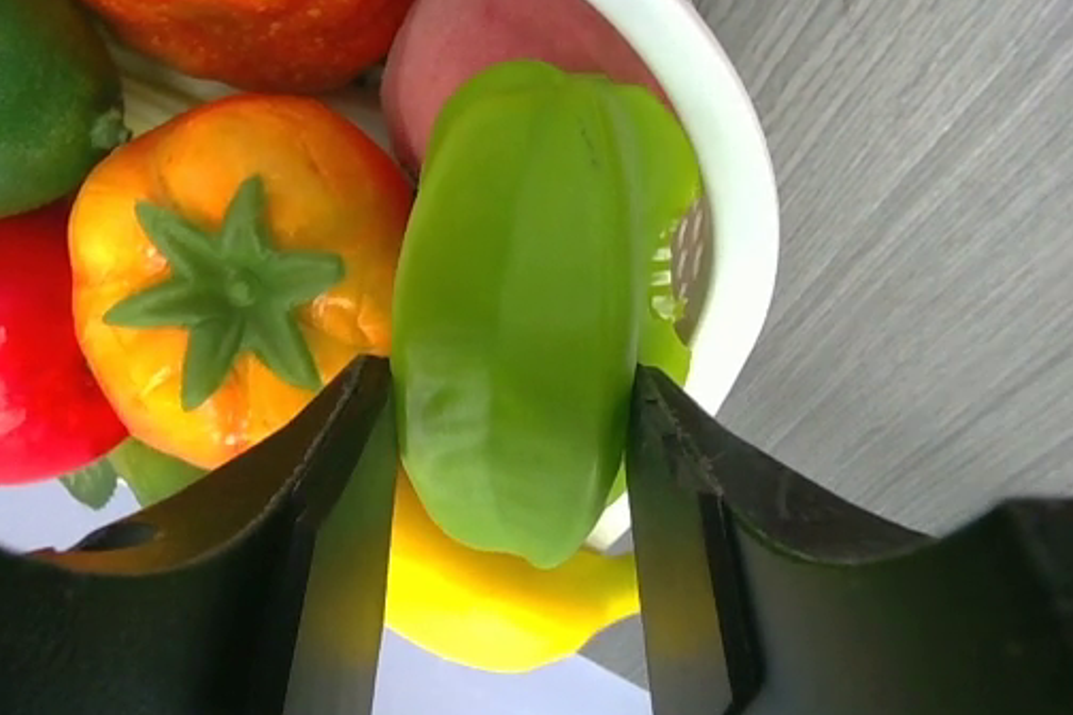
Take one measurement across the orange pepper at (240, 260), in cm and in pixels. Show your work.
Actual size ≈ 7.3 cm
Edge pixels: (89, 361), (392, 159)
Apparent size = √((392 - 89)² + (361 - 159)²) = 364 px
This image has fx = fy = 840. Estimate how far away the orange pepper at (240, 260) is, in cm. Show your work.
Distance = focal length · actual size / apparent size = 840 · 7.3 / 364 = 16.8 cm
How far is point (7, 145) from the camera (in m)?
0.161
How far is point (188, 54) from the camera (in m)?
0.195
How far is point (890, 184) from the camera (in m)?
0.226
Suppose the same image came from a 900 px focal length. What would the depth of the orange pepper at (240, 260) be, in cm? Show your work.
Distance = focal length · actual size / apparent size = 900 · 7.3 / 364 = 18.0 cm
